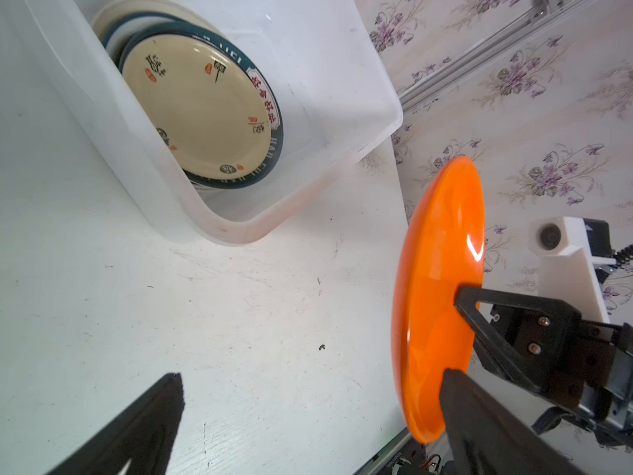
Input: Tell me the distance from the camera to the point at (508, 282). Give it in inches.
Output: 24.8 in
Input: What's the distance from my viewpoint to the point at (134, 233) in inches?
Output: 10.8 in
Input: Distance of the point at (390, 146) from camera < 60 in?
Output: Yes
